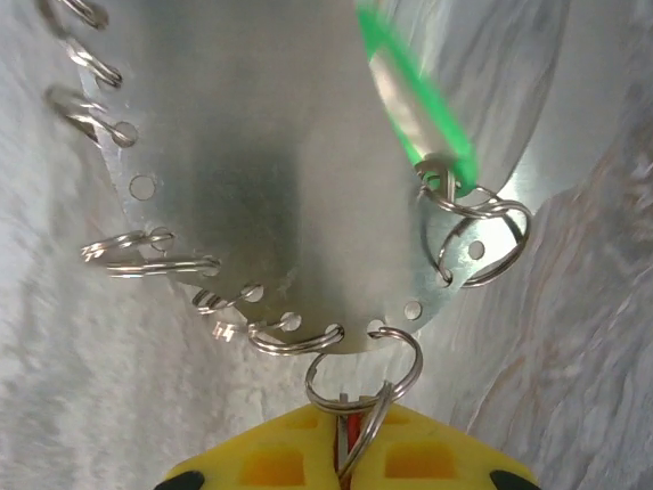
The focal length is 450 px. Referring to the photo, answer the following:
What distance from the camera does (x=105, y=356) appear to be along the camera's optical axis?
4.35 inches

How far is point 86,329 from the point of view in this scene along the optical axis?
107mm

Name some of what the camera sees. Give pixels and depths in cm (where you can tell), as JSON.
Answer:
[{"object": "blurred green key", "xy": [415, 105], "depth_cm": 11.3}, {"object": "thin red key", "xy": [352, 431], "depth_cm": 7.5}, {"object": "split ring", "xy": [361, 372]}, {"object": "keyring", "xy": [316, 344]}]

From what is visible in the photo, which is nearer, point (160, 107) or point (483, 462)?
point (483, 462)

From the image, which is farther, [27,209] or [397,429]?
[27,209]

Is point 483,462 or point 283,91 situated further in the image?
point 283,91

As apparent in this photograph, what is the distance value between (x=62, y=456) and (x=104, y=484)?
0.014 meters

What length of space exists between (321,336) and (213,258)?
3.3 cm

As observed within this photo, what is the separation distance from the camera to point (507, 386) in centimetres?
15.8

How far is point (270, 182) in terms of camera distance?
10.2 centimetres

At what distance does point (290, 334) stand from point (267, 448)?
0.040 metres

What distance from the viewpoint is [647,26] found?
0.135 m

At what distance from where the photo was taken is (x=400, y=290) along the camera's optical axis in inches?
4.47

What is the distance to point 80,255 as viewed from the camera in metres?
0.103

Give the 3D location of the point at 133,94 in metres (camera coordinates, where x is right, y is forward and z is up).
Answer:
(-0.040, 0.093, 0.031)

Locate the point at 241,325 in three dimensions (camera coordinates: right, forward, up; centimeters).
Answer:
(-2.3, 11.9, -2.1)

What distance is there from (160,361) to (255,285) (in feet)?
0.115

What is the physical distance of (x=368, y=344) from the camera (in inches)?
4.51
